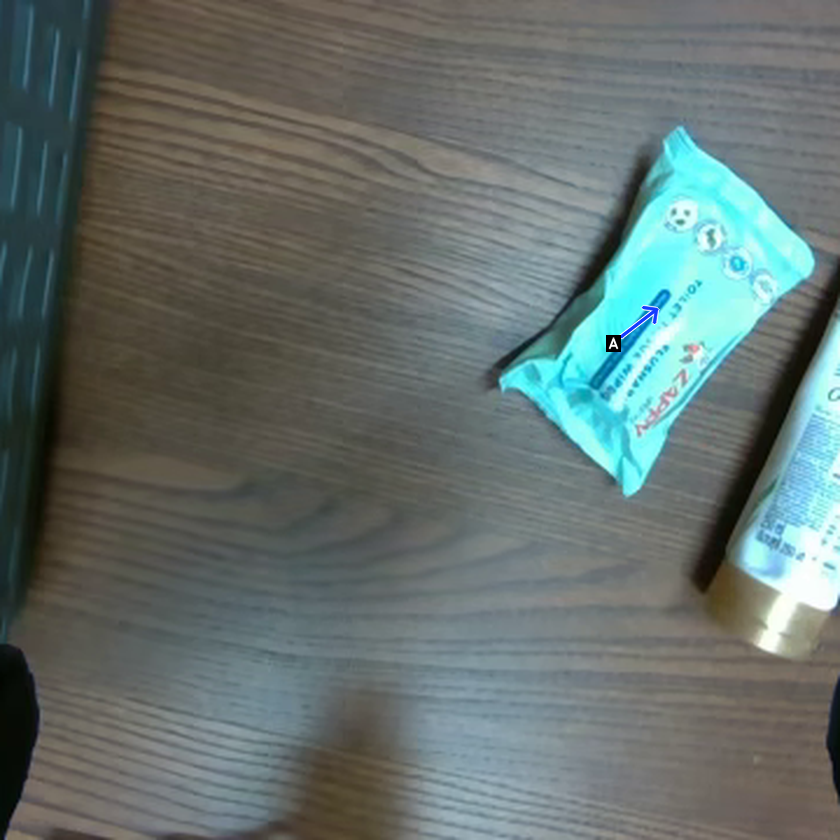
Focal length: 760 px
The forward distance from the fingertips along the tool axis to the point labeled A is 224mm.
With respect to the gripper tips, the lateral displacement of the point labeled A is 95mm right.
